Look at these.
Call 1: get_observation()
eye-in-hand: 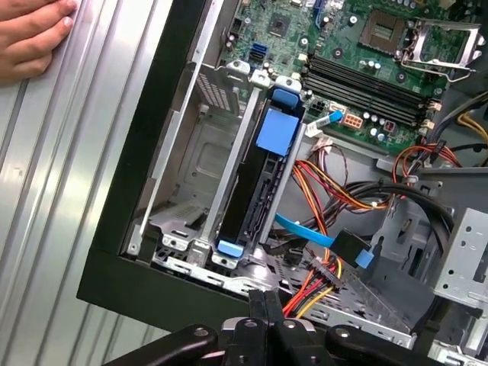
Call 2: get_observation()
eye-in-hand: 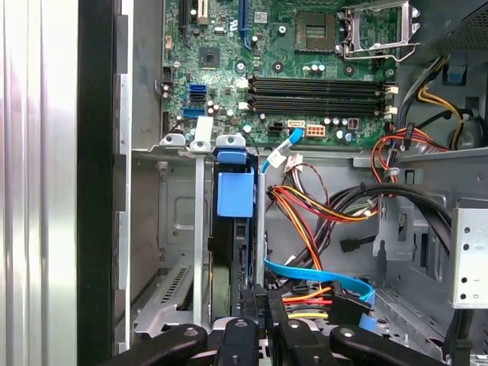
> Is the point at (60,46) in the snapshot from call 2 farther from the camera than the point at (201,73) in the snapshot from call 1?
yes
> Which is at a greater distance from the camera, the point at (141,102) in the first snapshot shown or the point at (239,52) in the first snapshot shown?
the point at (239,52) in the first snapshot shown
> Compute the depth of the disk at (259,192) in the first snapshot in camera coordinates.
~20.5 cm
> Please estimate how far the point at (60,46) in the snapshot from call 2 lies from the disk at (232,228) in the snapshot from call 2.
~30.4 cm
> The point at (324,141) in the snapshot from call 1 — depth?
~33.9 cm
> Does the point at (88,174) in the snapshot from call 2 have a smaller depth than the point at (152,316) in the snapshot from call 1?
yes
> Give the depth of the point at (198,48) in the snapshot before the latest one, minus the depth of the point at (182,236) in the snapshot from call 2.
-15.2 cm
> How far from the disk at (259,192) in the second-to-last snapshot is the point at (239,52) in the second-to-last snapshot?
~20.2 cm
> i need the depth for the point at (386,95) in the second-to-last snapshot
~33.0 cm
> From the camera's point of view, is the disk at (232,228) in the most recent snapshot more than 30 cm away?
no
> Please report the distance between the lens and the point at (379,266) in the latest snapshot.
~34.2 cm
